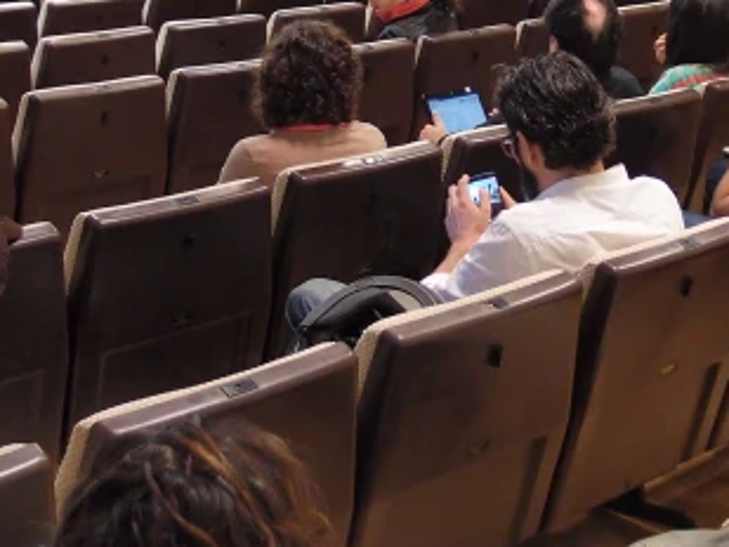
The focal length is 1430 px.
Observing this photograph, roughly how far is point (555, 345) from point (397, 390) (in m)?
0.37

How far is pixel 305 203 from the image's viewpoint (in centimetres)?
320

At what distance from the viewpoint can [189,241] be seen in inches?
117

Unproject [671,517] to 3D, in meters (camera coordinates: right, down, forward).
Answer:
(0.66, 0.52, 3.12)

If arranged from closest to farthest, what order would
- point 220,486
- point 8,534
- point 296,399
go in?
point 220,486, point 8,534, point 296,399

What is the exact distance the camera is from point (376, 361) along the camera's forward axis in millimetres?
2240

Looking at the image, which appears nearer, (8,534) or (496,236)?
(8,534)

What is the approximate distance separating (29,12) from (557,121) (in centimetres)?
360

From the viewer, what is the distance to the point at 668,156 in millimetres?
4022

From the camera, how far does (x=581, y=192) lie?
9.40 feet

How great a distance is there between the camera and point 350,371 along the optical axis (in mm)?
2160

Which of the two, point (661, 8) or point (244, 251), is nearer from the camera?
point (244, 251)

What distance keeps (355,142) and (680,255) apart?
1.19m

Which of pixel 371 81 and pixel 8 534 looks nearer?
pixel 8 534

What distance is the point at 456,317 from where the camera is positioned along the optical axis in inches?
90.1

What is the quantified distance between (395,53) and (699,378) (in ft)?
7.02

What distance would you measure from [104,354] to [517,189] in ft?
3.82

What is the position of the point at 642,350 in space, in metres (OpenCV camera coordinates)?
(0.52, 0.14, 2.69)

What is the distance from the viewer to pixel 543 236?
279 cm

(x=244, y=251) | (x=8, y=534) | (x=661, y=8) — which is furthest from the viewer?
(x=661, y=8)

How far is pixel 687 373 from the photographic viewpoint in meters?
2.88

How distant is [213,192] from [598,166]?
80cm

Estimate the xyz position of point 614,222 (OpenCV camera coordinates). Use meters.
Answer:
(0.50, -0.10, 2.86)
